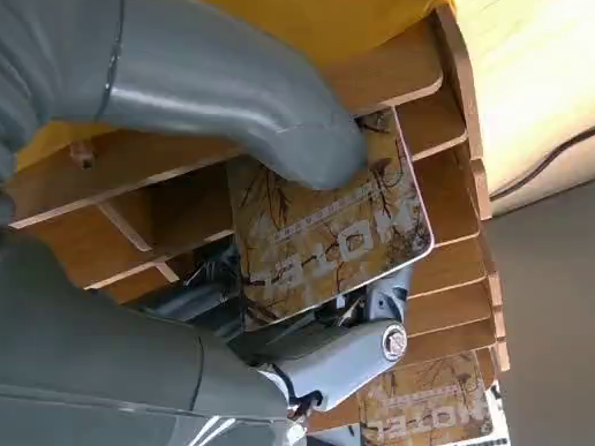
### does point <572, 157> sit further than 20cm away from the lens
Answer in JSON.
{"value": true}

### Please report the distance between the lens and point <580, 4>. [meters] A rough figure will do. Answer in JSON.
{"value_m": 0.20}

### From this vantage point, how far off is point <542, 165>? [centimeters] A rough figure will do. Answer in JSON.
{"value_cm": 34}

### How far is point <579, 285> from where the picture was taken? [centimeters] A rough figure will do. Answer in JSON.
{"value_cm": 36}

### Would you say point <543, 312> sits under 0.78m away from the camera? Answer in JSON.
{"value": true}

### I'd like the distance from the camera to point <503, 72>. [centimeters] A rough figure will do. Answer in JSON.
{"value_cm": 24}

